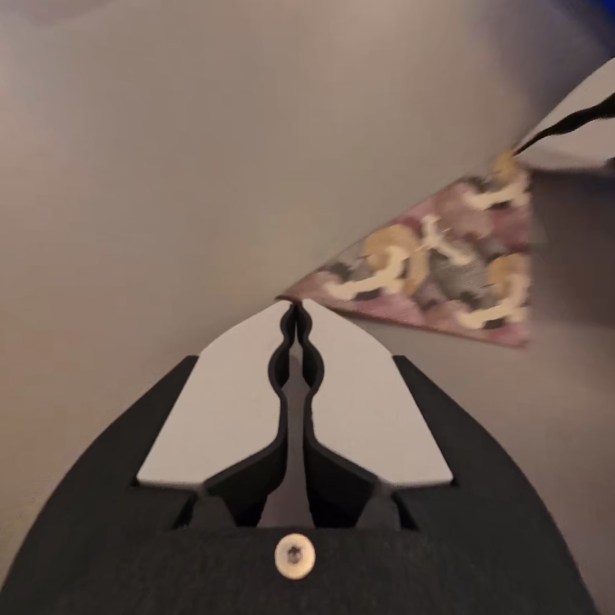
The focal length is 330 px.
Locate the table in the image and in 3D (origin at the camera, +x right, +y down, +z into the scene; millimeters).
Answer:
(121,149), at (-110, -92, 198)

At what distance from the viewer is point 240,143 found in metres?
0.21

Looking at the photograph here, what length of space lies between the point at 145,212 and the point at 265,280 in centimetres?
7.9

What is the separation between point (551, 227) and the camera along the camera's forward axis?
0.22 metres

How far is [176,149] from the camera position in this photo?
203 millimetres

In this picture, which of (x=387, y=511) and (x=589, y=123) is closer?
(x=387, y=511)

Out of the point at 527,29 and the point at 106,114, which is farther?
the point at 527,29

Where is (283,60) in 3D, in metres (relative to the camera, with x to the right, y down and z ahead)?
(-0.017, -0.164, 0.231)

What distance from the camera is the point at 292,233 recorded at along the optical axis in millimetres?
198

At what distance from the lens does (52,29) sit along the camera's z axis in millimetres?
214

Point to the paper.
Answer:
(438, 272)

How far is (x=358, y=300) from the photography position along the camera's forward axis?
0.19 m

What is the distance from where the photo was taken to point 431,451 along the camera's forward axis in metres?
0.07

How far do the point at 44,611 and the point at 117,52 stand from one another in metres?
0.28

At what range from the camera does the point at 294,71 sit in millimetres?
230

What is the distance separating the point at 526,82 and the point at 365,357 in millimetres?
277

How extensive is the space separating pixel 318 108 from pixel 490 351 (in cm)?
18.8

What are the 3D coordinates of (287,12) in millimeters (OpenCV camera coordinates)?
(-14, -203, 242)

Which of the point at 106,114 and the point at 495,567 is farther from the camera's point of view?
the point at 106,114
